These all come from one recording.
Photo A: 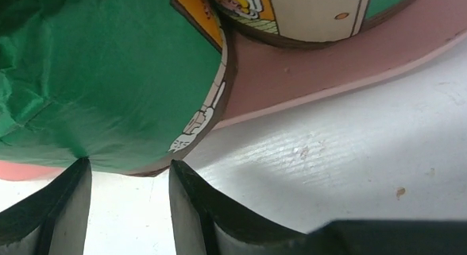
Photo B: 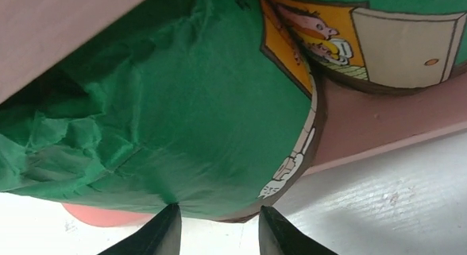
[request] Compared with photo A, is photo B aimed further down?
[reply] no
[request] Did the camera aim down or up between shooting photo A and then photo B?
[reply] up
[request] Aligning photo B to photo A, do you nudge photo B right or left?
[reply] left
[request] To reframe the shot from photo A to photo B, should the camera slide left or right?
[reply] left
